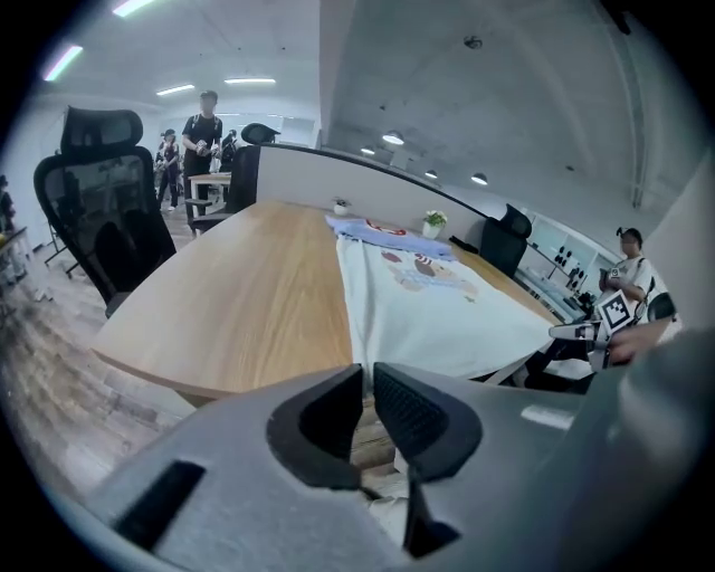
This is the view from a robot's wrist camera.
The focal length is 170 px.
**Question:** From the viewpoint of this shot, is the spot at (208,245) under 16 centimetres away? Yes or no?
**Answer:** No

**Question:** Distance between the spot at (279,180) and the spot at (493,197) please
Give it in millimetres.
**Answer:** 6811 millimetres

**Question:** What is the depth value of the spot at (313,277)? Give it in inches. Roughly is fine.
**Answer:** 11 inches

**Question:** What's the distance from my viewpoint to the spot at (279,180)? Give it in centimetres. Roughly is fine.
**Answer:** 65 centimetres

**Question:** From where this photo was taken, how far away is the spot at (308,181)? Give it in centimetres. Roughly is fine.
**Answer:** 69 centimetres

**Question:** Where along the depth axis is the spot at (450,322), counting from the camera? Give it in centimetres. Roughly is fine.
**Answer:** 24 centimetres

